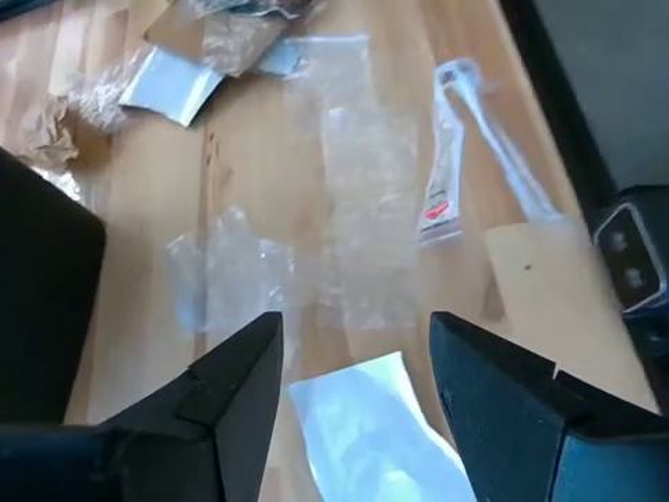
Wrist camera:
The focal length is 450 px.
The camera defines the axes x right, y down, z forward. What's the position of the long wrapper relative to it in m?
(0.084, -0.044, 0.278)
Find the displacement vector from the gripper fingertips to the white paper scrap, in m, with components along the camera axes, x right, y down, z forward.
(0.022, 0.069, 0.131)
